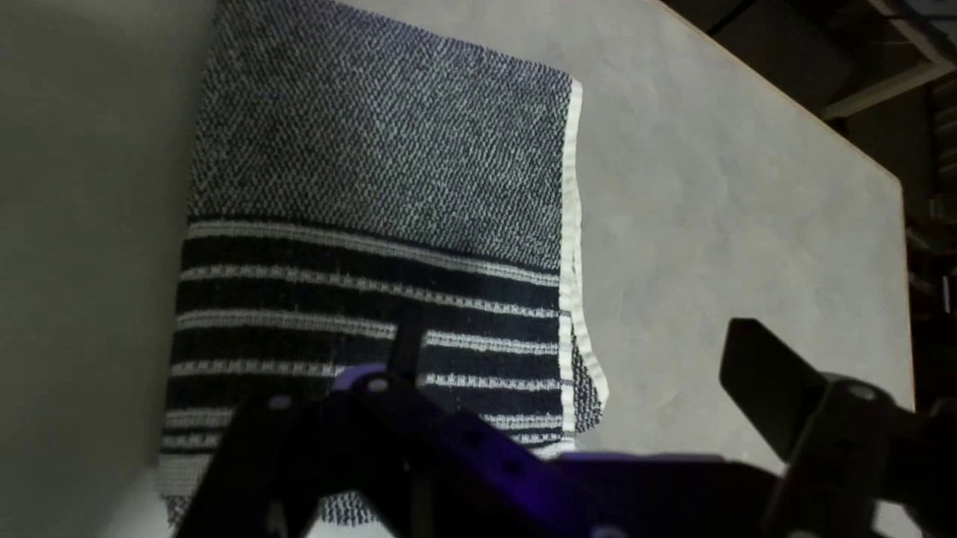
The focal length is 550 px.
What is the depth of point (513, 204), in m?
0.32
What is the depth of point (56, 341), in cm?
22.1
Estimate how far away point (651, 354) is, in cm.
37.7
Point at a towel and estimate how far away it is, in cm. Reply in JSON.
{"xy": [383, 204], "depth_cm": 27.7}
